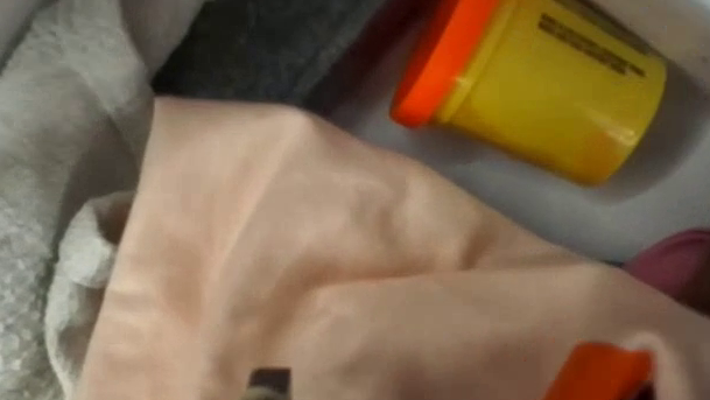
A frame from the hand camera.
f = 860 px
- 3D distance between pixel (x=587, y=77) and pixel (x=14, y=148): 13.2 cm
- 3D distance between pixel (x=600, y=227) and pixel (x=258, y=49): 11.1 cm
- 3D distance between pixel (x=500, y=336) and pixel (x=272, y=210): 5.6 cm
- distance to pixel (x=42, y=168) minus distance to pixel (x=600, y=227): -4.9 cm
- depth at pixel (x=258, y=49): 21.7 cm
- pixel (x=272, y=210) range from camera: 18.7 cm
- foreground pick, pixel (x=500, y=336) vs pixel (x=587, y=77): pixel (x=500, y=336)
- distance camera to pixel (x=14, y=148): 19.5 cm
